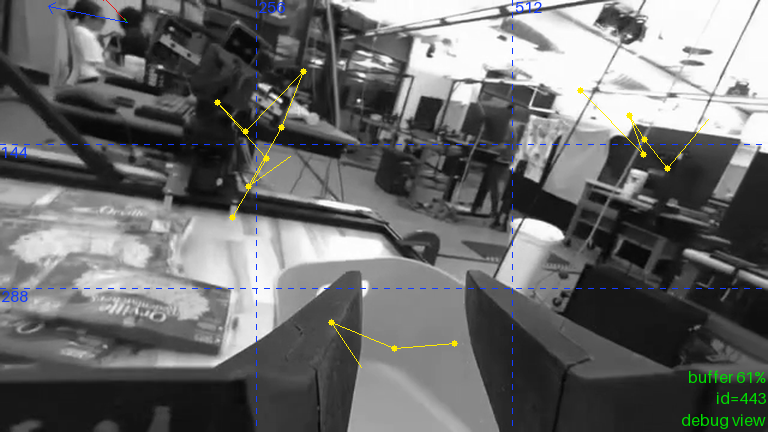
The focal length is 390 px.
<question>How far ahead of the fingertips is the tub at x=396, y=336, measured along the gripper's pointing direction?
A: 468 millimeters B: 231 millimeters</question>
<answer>B</answer>
